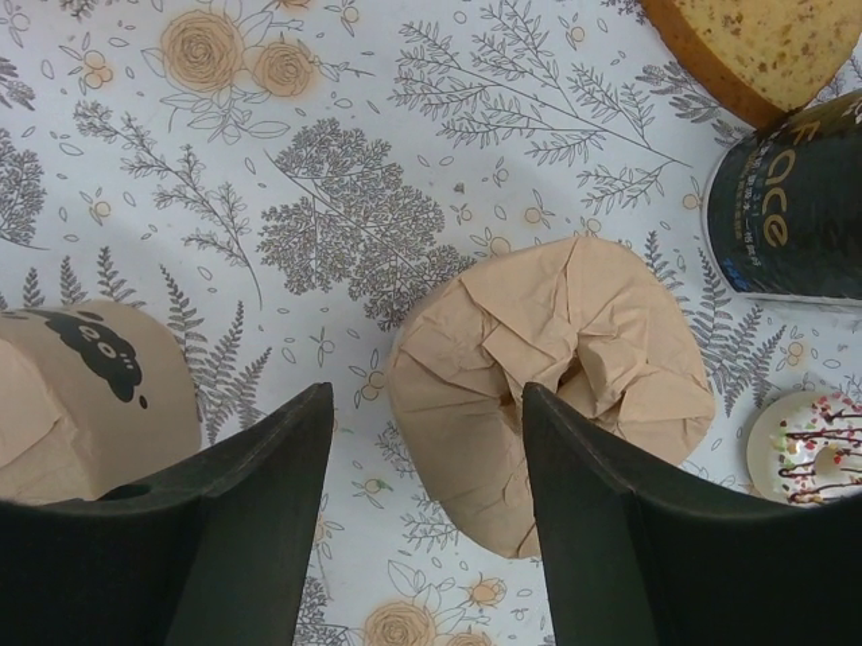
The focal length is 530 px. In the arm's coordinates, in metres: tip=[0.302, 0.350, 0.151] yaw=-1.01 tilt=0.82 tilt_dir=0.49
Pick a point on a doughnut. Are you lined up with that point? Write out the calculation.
Doughnut: at (803, 456)
Going straight down, the gripper lands at: (422, 383)
Offset right in the image ≈ 0.202 m
Offset up in the image ≈ -0.055 m
Image right, in the arm's axes = (cos(yaw), sin(yaw)) = (cos(-1.01), sin(-1.01)) = (0.532, -0.847)
Image up, in the arm's axes = (-sin(yaw), cos(yaw)) = (0.847, 0.532)
Move = offset right × image right + offset up × image up = 0.202 × (0.532, -0.847) + (-0.055) × (0.847, 0.532) = (0.061, -0.200) m
New position = tip + move = (0.302, 0.350) + (0.061, -0.200) = (0.363, 0.150) m
Distance to move = √(0.061² + (-0.200)²) = 0.209 m
Lined up (within 0.02 m)? 0.209 ≥ 0.02, so no
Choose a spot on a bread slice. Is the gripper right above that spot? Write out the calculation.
Bread slice: at (764, 54)
Going straight down, the gripper lands at: (422, 383)
Offset right in the image ≈ 0.173 m
Offset up in the image ≈ 0.148 m
Image right, in the arm's axes = (cos(yaw), sin(yaw)) = (cos(-1.01), sin(-1.01)) = (0.532, -0.847)
Image up, in the arm's axes = (-sin(yaw), cos(yaw)) = (0.847, 0.532)
Move = offset right × image right + offset up × image up = 0.173 × (0.532, -0.847) + 0.148 × (0.847, 0.532) = (0.217, -0.068) m
New position = tip + move = (0.302, 0.350) + (0.217, -0.068) = (0.519, 0.282) m
Distance to move = √(0.217² + (-0.068)²) = 0.227 m
Lined up (within 0.02 m)? 0.227 ≥ 0.02, so no
